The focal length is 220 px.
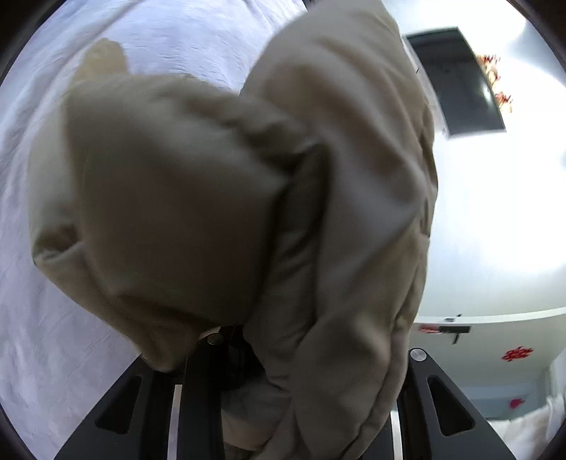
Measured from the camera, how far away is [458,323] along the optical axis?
75.8cm

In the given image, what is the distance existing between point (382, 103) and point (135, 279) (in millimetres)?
105

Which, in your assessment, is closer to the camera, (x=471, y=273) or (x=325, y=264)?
(x=325, y=264)

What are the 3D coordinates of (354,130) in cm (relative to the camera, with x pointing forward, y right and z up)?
(6.0, 2.2, 3.5)

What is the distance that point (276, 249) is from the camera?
0.068 metres

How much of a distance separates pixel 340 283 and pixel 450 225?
133.9 centimetres

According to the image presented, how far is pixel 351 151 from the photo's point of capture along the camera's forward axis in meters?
0.061

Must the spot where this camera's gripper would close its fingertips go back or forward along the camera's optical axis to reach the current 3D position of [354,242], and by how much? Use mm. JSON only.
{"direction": "back", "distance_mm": 70}

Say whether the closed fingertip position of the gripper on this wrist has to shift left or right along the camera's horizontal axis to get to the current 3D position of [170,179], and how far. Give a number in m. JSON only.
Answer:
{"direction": "left", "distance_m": 0.032}

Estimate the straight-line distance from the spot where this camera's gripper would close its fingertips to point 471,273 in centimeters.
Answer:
128.3

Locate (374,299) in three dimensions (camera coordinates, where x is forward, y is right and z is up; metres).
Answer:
(0.060, 0.027, -0.017)

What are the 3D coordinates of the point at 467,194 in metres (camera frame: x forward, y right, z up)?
(0.970, 1.116, 0.284)

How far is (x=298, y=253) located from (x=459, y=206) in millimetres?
1403

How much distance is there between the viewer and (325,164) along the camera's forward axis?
0.062 metres

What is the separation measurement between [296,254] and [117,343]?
23.8cm

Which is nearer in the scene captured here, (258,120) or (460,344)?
(258,120)

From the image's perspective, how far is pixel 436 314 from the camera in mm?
913

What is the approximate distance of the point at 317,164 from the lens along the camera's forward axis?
62 mm

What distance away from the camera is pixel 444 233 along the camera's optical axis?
1014mm

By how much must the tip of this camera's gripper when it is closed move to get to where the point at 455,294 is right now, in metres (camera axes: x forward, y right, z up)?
(0.756, 0.918, -0.254)

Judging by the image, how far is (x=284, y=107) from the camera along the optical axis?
0.215 ft

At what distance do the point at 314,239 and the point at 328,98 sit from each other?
0.047 m

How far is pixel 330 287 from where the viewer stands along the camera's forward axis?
6.3 cm

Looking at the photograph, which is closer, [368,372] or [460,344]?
[368,372]
